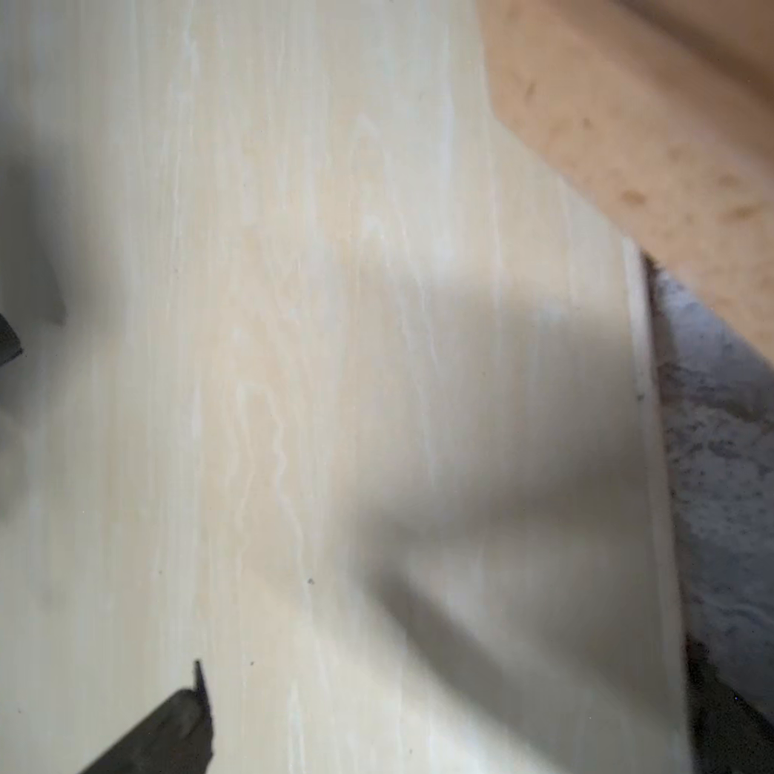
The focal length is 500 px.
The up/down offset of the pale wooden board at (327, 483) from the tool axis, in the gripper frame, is 19 millimetres up.
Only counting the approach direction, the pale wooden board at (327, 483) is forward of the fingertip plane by 49 millimetres.
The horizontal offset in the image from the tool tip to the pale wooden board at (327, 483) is 35 millimetres left.
